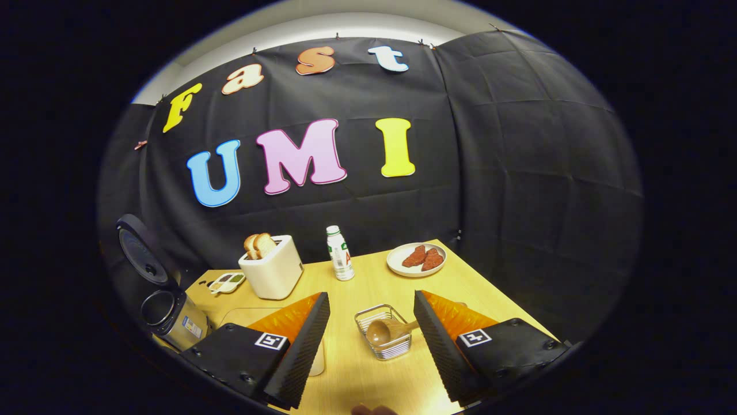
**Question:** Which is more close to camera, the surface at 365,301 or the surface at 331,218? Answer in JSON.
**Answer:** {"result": "surface at 365,301"}

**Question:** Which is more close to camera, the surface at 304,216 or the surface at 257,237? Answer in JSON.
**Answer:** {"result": "surface at 257,237"}

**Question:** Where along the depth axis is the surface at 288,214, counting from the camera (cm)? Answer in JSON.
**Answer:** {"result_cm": 72.9}

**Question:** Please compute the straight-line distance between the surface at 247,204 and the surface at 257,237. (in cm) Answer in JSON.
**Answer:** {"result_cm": 29.9}

